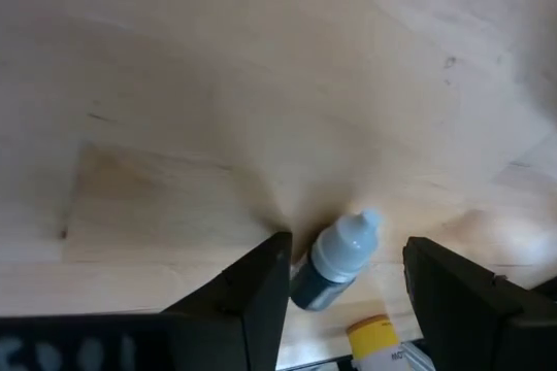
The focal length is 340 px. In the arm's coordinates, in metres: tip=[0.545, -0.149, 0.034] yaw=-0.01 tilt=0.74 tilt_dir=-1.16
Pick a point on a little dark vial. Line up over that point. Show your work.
Little dark vial: at (336, 262)
Spot straight below the gripper: (349, 246)
Gap right in the picture ≈ -0.006 m
Gap up in the picture ≈ 0.005 m (as if seen from straight overhead; perspective puts the point's pixel below the landing spot)
Picture right, in the arm's axes = (cos(yaw), sin(yaw)) = (cos(-0.01), sin(-0.01)) = (1.000, -0.010)
Picture up, in the arm's axes = (-sin(yaw), cos(yaw)) = (0.010, 1.000)
Move = gap right × picture right + gap up × picture up = -0.006 × (1.000, -0.010) + 0.005 × (0.010, 1.000) = (-0.006, 0.005) m
Goal = tip + move = (0.545, -0.149) + (-0.006, 0.005) = (0.539, -0.144) m
Distance to move = √((-0.006)² + 0.005²) = 0.008 m
Already lined up (within 0.02 m)? 0.008 < 0.02, so yes
